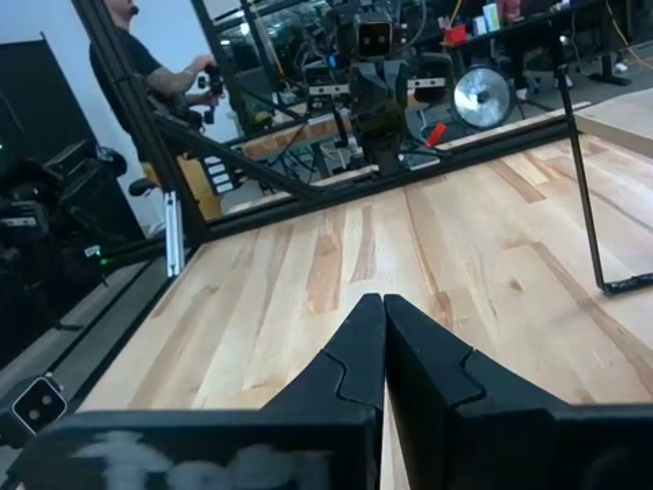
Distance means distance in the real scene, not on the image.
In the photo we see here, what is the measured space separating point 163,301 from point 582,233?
0.54m

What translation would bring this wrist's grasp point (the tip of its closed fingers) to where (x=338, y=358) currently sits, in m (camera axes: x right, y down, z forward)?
(-0.014, 0.000, -0.037)

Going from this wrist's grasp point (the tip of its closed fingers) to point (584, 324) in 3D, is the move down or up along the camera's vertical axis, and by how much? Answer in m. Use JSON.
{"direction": "down", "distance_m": 0.042}

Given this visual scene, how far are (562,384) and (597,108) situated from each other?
194mm

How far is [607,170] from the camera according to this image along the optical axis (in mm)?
540

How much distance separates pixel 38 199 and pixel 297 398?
2.925 ft

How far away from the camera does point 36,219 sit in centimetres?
74.7

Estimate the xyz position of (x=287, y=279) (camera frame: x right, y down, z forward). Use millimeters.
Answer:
(-49, 45, 572)

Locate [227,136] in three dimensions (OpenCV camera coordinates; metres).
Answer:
(-0.446, -0.492, 2.036)

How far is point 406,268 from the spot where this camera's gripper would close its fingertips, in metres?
0.39

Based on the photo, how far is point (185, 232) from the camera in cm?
81.0

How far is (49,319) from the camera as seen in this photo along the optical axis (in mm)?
2978

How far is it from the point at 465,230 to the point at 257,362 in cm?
28.7

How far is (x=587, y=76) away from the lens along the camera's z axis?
394.8 centimetres

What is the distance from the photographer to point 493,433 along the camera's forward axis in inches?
1.92

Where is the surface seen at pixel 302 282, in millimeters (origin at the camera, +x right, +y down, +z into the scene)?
(-29, 46, 551)

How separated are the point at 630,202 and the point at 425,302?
0.836 ft

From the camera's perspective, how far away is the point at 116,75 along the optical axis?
27.60 inches

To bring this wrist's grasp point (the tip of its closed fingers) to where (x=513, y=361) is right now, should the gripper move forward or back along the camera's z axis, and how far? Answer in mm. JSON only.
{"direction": "forward", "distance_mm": 210}

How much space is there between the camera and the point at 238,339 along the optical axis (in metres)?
0.48

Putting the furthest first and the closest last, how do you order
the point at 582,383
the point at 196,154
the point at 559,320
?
the point at 196,154, the point at 559,320, the point at 582,383

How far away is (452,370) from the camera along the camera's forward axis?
67mm

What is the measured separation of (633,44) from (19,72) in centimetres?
488.3

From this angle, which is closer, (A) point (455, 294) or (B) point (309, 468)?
(B) point (309, 468)

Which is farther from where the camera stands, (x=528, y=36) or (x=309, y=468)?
(x=528, y=36)

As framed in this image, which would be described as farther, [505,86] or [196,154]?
[505,86]

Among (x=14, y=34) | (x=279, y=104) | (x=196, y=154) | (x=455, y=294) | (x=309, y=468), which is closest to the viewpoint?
(x=309, y=468)
